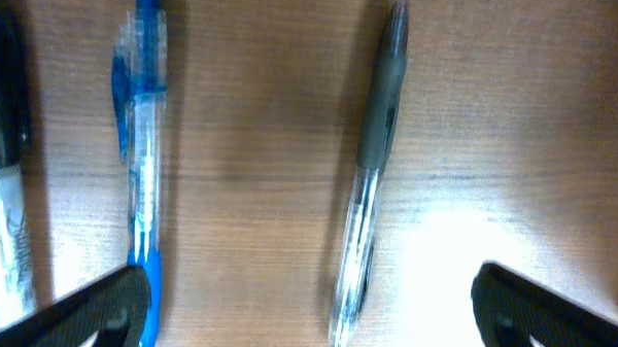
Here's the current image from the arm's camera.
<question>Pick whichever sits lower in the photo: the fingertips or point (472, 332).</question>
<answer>point (472, 332)</answer>
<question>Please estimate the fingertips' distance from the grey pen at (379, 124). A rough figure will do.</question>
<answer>5 centimeters</answer>
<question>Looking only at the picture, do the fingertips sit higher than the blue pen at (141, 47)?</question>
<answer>no</answer>
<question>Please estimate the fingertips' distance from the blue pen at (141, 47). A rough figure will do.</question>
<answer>8 centimeters</answer>
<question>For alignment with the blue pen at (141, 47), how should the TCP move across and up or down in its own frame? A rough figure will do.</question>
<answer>5 centimeters left, 6 centimeters up</answer>
